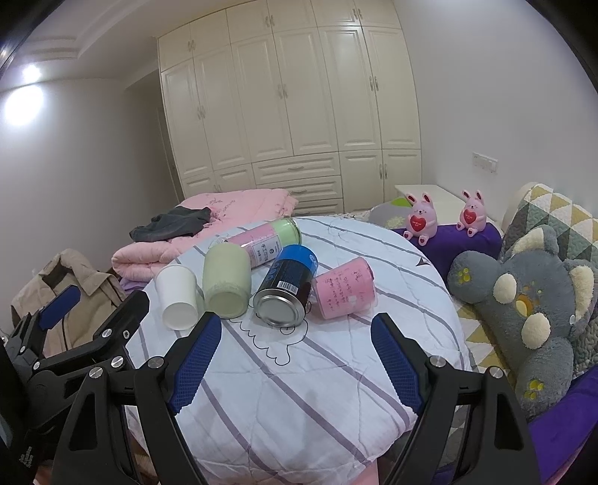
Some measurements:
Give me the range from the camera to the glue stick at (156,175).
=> I don't see any glue stick in this image.
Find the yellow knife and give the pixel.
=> The camera can't see the yellow knife from here.
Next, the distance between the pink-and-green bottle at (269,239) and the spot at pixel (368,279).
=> 20.4 centimetres
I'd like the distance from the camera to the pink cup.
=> 25.1 centimetres
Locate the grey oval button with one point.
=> I can't tell, because I don't see any grey oval button.
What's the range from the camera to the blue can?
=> 25.9 centimetres
